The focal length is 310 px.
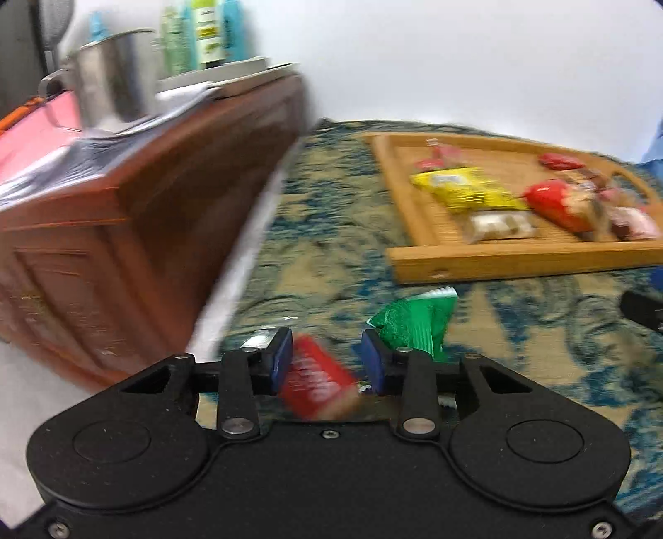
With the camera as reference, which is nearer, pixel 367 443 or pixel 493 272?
pixel 367 443

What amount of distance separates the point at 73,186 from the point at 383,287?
22.3 cm

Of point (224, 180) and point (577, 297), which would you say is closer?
point (577, 297)

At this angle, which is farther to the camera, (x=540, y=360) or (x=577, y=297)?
(x=577, y=297)

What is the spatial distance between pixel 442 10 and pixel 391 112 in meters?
0.259

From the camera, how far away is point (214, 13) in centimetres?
38.2

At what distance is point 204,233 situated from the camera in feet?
0.855

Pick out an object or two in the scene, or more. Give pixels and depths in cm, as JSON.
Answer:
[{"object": "green snack packet", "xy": [414, 324], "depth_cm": 13.5}, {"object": "patterned cloth", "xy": [331, 216], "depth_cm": 28.4}, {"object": "yellow packet", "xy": [468, 189], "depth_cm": 23.3}, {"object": "steel mug", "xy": [111, 78], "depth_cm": 18.5}, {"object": "brown wooden cabinet", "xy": [137, 216], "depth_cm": 15.9}, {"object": "wooden tray", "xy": [517, 258], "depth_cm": 17.7}]

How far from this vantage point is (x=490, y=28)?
1.397 ft

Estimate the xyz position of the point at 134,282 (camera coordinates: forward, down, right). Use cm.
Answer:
(20.1, 1.5, -14.8)

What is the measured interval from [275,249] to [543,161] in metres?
0.360

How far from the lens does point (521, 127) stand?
0.546m

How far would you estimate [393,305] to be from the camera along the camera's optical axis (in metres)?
0.144

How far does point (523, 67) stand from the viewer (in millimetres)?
460

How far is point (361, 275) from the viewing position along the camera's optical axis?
219 millimetres

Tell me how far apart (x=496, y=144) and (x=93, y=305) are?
20.76 inches

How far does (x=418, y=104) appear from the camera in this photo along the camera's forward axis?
22.31 inches

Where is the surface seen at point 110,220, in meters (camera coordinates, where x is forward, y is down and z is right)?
(0.149, -0.025, -0.131)
